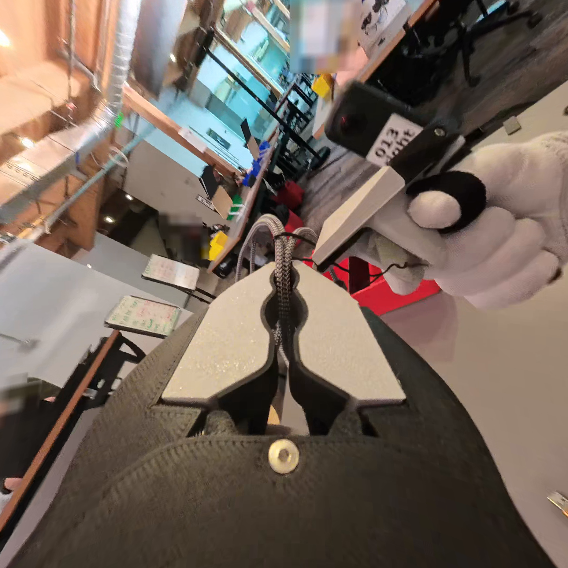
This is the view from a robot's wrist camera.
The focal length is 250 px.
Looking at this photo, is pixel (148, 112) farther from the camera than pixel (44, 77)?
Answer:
Yes
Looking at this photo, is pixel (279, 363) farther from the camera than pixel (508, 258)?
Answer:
Yes
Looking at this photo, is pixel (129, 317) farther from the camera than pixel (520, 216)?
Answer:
Yes
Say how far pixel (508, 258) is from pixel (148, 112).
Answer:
16.5 ft
